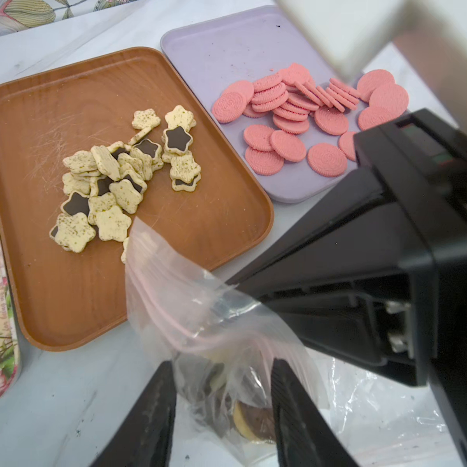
To sit in the horizontal centre of the image, should the star biscuits move right or left? -> right
If a person carried the brown tray at pixel 66,291 to the lilac tray at pixel 227,44, would they be moving it farther from the camera or closer to the camera? -> farther
To get the star biscuits to the brown tray at pixel 66,291, which way does it have to go in the frame: down or up? -> down
Judging by depth from the camera, is the star biscuits farther or closer than the lilac tray at pixel 227,44? -> closer
Does the star biscuits appear to the left or to the right of the lilac tray at pixel 227,44 in the frame? -> left
If the gripper moves right, does it get farther from the brown tray at pixel 66,291? Return a boolean. -> True
